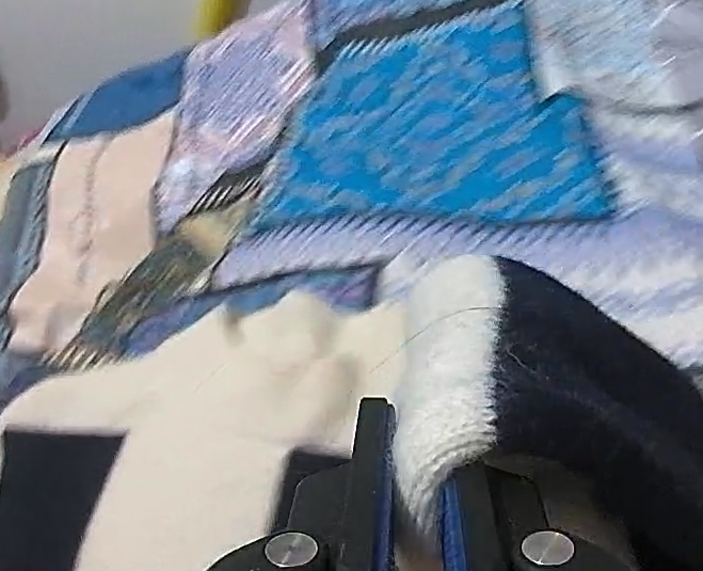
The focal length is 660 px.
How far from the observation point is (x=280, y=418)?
0.308 m

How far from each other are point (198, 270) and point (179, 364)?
0.155 meters

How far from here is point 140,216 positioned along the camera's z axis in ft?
2.072

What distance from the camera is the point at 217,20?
1.436 meters

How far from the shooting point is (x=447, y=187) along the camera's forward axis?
1.461 feet

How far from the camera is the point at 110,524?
11.81 inches

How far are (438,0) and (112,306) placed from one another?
41.4 cm

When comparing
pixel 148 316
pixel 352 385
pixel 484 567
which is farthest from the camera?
pixel 148 316

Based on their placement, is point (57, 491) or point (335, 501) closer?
point (335, 501)

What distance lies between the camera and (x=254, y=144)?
57.7cm

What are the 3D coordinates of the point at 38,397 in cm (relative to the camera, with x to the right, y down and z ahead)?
(-19.9, 7.2, 38.2)

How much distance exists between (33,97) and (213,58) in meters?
1.197

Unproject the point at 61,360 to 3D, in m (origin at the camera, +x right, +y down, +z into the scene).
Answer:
(-0.221, 0.057, 0.464)

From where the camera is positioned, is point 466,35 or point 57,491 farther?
point 466,35

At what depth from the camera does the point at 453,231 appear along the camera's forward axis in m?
0.412

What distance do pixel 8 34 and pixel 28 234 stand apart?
3.681 ft

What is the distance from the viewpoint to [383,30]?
603 millimetres

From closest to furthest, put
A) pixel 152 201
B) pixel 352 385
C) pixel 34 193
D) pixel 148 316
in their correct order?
pixel 352 385 → pixel 148 316 → pixel 152 201 → pixel 34 193

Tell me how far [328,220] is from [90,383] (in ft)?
0.611

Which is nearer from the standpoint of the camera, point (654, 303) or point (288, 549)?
point (288, 549)

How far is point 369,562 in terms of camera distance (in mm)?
75

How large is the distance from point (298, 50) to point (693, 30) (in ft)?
1.272

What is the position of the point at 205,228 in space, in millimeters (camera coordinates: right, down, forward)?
(-123, -47, 543)
